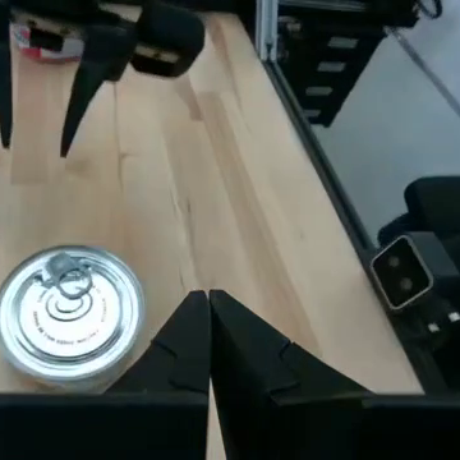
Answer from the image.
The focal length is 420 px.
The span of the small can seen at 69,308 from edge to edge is 84 mm.
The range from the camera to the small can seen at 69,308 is 240 mm.
